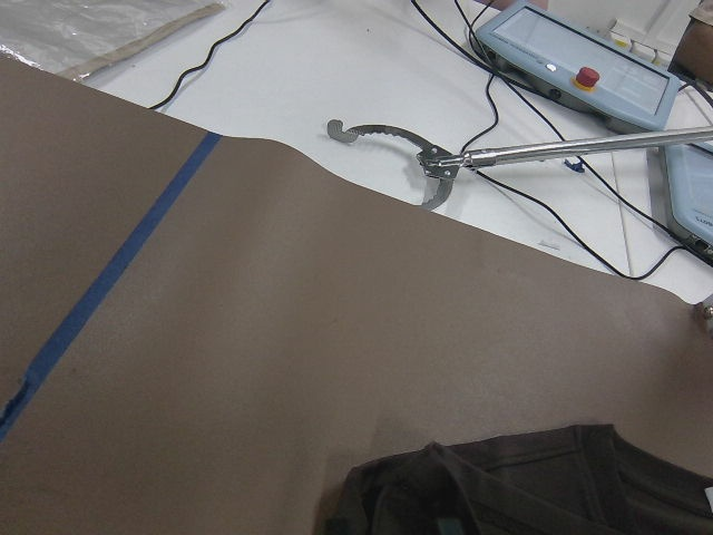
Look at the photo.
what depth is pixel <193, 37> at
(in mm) 623 millimetres
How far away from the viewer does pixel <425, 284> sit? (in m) 0.325 metres
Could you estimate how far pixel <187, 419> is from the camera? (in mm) 238 millimetres
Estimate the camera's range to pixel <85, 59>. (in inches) 21.2 inches
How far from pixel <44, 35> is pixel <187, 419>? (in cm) 50.7 centimetres
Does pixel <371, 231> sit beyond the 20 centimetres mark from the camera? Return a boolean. true
